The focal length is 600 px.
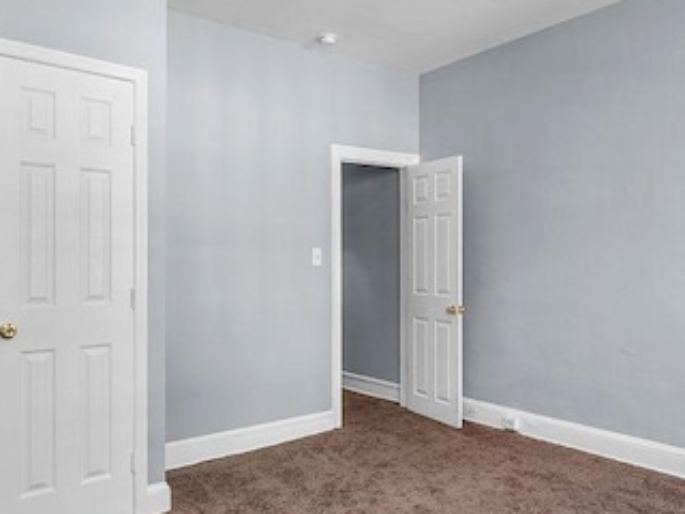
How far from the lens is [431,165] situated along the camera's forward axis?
4.70 metres

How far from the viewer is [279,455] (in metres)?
3.93

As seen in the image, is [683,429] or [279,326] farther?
[279,326]

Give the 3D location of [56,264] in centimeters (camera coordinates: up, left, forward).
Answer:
(-5, 126, 289)

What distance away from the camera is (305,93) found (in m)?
4.51

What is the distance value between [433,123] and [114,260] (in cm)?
295

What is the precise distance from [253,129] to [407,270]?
169 cm

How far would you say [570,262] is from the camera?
12.8 ft

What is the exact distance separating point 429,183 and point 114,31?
8.07 feet

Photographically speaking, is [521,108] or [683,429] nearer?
[683,429]

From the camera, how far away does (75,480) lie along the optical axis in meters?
2.89

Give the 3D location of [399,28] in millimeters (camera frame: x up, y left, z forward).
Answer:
(1545, -414, 4155)

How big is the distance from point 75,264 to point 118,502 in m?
1.16

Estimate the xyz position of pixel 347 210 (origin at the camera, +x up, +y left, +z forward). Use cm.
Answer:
(46, -9, 623)

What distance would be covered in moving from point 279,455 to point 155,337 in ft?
4.25

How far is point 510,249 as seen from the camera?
14.2ft

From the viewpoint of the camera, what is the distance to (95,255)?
299cm

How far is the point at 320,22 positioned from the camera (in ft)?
13.4

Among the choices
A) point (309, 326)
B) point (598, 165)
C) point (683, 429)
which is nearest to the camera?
point (683, 429)

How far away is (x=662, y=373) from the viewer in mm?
3296

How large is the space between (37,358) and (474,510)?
2.16m

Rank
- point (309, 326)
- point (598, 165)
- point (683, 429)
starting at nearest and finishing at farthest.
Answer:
point (683, 429) → point (598, 165) → point (309, 326)
